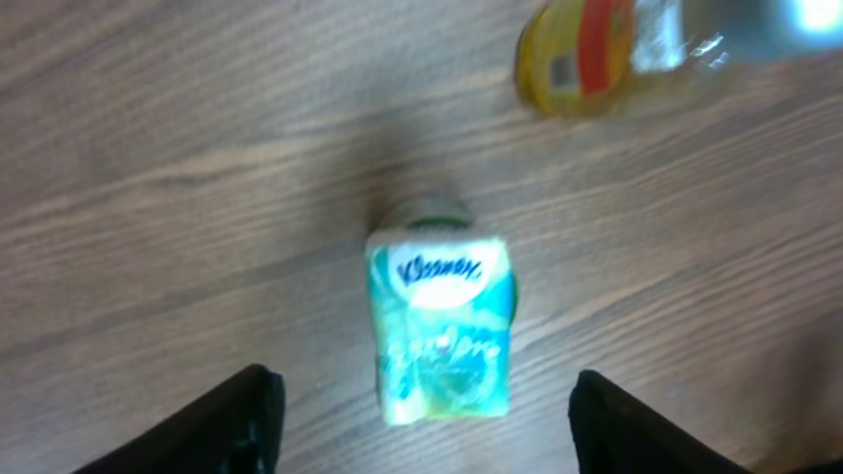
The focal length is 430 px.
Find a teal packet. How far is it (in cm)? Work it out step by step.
Position in the image: (443, 290)
Edges: (373, 316), (515, 304)
Apparent size = sqrt((515 - 373)^2 + (316 - 304)^2) = 143 px
True size: about 5.2 cm
Distance from the camera = focal length * true size / apparent size = 430 * 5.2 / 143 = 15.6 cm
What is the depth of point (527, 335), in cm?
28.7
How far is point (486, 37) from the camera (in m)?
0.237
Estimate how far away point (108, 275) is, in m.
0.253
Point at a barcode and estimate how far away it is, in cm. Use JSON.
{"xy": [563, 65], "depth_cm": 18.2}
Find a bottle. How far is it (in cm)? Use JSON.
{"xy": [625, 58], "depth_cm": 13.8}
